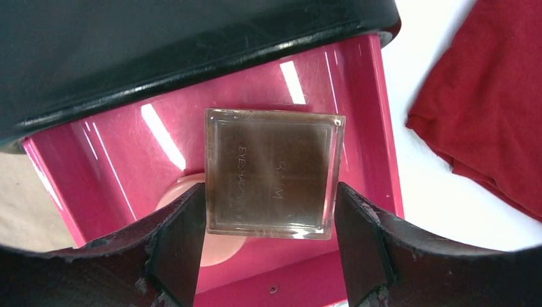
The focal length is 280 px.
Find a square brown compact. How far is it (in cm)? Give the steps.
Position in the image: (273, 148)
Edges: (205, 170), (338, 177)
Size in pixels = √((338 - 205)² + (177 - 170)²) = 133 px
Physical size ≈ 6.6 cm
Depth = focal length · physical size / size in pixels = 280 · 6.6 / 133 = 13.9 cm
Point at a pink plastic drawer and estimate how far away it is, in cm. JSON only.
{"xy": [110, 158], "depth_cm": 15.8}
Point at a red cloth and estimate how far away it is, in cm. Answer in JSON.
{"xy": [475, 114], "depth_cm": 28.4}
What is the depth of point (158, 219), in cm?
9.3
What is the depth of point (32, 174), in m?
0.255
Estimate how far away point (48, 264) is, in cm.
4.3
